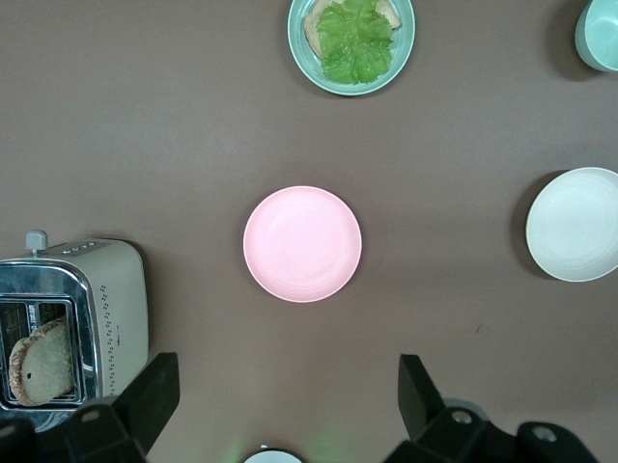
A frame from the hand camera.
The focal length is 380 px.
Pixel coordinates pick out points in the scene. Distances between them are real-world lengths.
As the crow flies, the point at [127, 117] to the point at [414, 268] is 56 centimeters.
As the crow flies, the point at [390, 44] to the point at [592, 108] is 36 centimeters.
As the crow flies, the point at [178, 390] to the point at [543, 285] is 71 centimeters.
